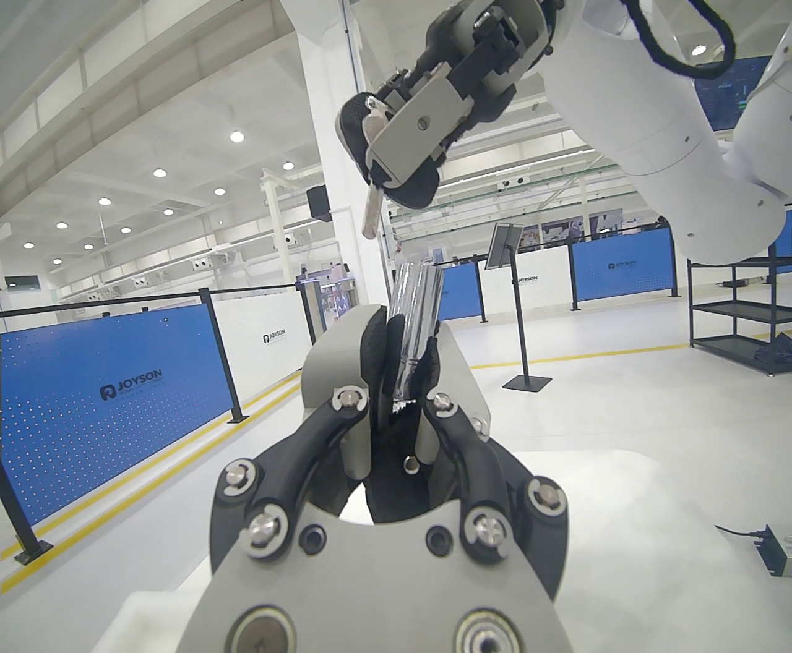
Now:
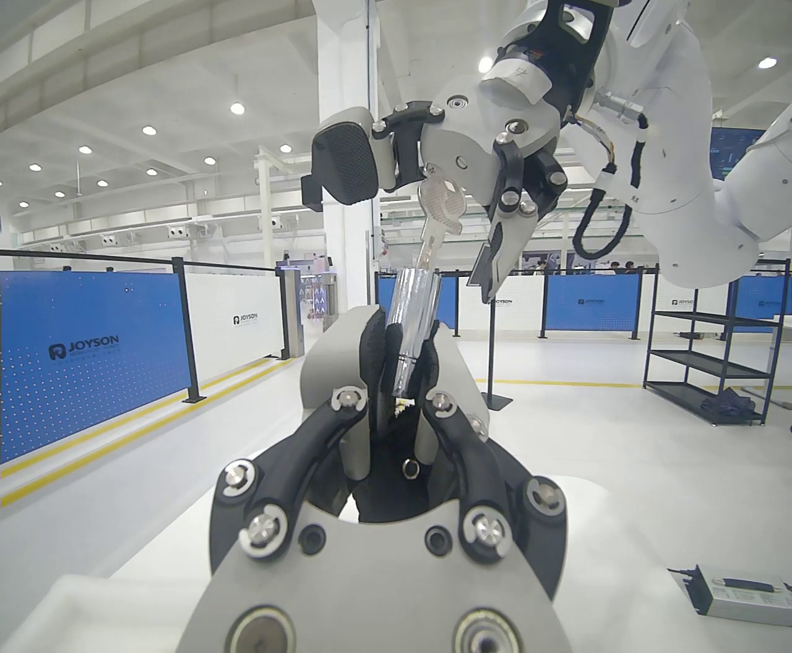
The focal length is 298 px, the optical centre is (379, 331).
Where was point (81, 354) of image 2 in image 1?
[130, 391]
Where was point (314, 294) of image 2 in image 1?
[336, 302]
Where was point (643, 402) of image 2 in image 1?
[691, 362]
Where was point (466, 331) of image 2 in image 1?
[493, 315]
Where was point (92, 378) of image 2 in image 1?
[143, 411]
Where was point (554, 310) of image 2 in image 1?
[584, 280]
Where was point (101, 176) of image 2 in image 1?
[124, 223]
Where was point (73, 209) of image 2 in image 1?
[103, 258]
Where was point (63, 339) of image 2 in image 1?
[111, 380]
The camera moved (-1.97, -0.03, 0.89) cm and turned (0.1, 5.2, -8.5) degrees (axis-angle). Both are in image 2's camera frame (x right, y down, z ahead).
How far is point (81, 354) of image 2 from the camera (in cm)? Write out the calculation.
In image 1: (130, 391)
Lens distortion: too large to triangulate
Depth by eye ≈ 171.0 cm
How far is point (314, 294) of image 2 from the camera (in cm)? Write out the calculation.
In image 1: (336, 302)
Lens distortion: small
Without the rotation = (336, 302) rotated by (-0.1, -5.2, 8.5) degrees = (313, 294)
Disparity in x = 313 - 314 = -1 px, too small to triangulate
Depth by eye ≈ 514.9 cm
